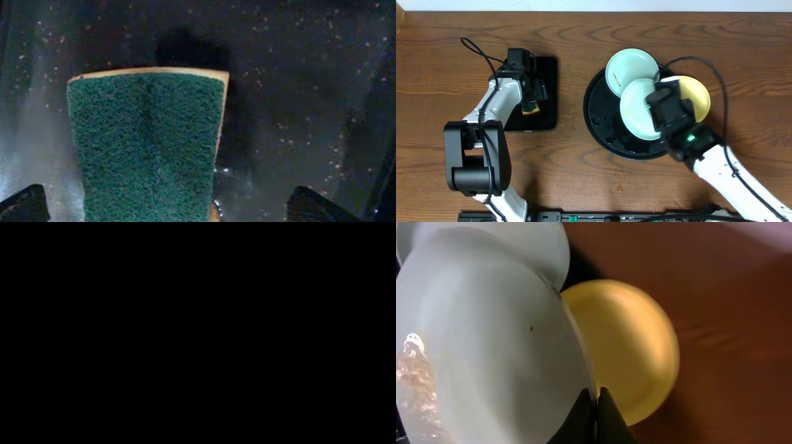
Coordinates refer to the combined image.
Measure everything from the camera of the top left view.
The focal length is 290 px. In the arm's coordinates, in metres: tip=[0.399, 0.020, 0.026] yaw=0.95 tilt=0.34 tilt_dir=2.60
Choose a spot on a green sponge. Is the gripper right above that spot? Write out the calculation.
Green sponge: at (146, 160)
Going straight down, the gripper lands at: (165, 187)
Gap right in the picture ≈ -0.007 m
Gap up in the picture ≈ 0.010 m
Picture right, in the arm's axes = (cos(yaw), sin(yaw)) = (cos(0.95), sin(0.95)) = (0.582, 0.813)
Picture up, in the arm's axes = (-sin(yaw), cos(yaw)) = (-0.813, 0.582)
Move = gap right × picture right + gap up × picture up = -0.007 × (0.582, 0.813) + 0.010 × (-0.813, 0.582) = (-0.012, 0.000) m
Goal = tip + move = (0.399, 0.020) + (-0.012, 0.000) = (0.387, 0.020) m
Length of the move = √((-0.012)² + 0.000²) = 0.012 m
Lined up (within 0.02 m)? 0.012 < 0.02, so yes
